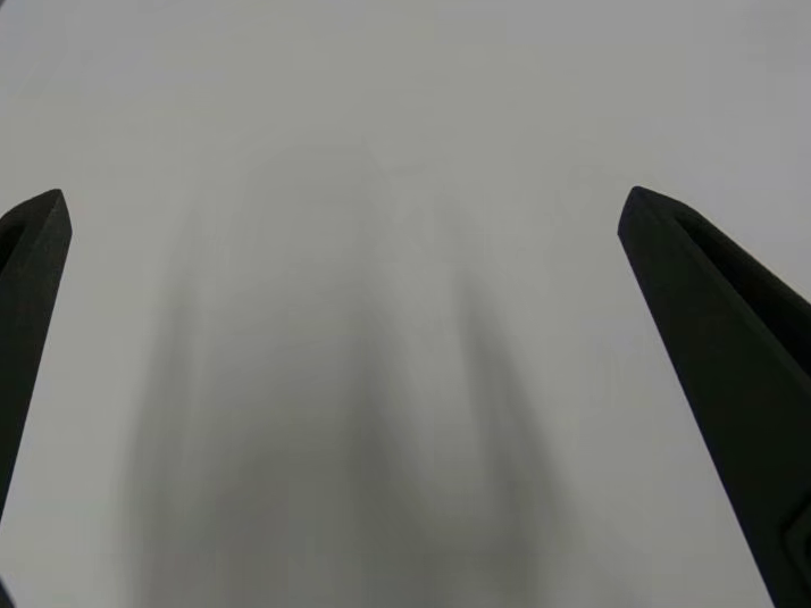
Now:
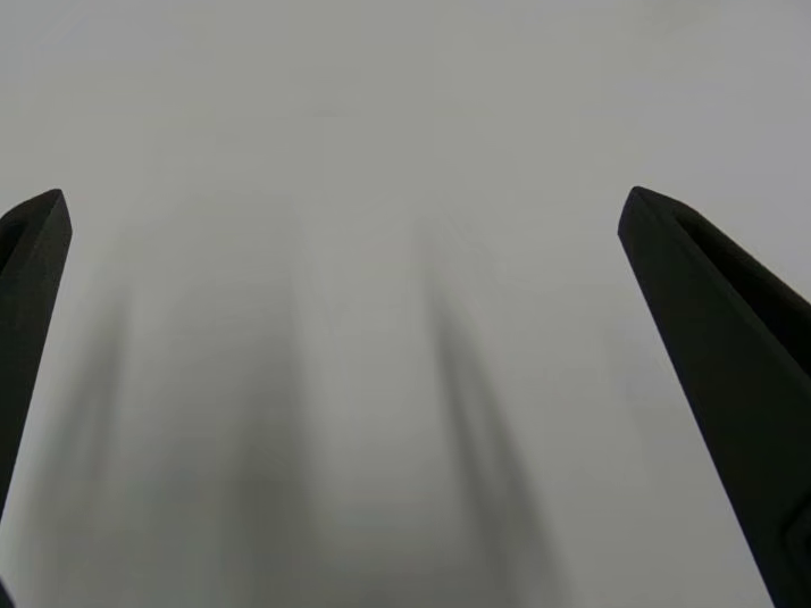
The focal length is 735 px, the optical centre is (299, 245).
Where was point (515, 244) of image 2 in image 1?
[625, 319]
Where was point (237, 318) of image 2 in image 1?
[344, 404]
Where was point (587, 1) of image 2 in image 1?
[697, 22]
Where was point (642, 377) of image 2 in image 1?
hidden
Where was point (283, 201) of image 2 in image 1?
[383, 272]
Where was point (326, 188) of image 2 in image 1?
[426, 256]
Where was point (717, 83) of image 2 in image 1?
out of view
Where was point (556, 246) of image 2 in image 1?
hidden
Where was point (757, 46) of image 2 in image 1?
out of view
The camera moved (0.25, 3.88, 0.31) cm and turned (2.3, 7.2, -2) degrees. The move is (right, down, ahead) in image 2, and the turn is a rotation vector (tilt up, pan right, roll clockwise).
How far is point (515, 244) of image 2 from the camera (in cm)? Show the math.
In image 1: (625, 319)
Lens distortion: small
Corrected for the turn = (625, 319) rotated by (-2.3, -7.2, 2) degrees = (518, 354)
Parallax in y = 354 - 244 = 110 px
Pixels from centre = 354 - 245 = 109 px
Depth = (focal length × move down - pixels from centre × move ahead) / parallax = (735 × 3.88 - 109 × 0.31) / 110 = (2851.8 - 33.79) / 110 = 2818.01 / 110 = 25.6 cm
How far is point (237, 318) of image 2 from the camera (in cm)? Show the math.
In image 1: (344, 404)
Lens distortion: small
Corrected for the turn = (344, 404) rotated by (-2.3, -7.2, 2) degrees = (245, 435)
Parallax in y = 435 - 318 = 117 px
Pixels from centre = 435 - 245 = 190 px
Depth = (focal length × move down - pixels from centre × move ahead) / parallax = (735 × 3.88 - 190 × 0.31) / 117 = (2851.8 - 58.9) / 117 = 2792.9 / 117 = 23.9 cm
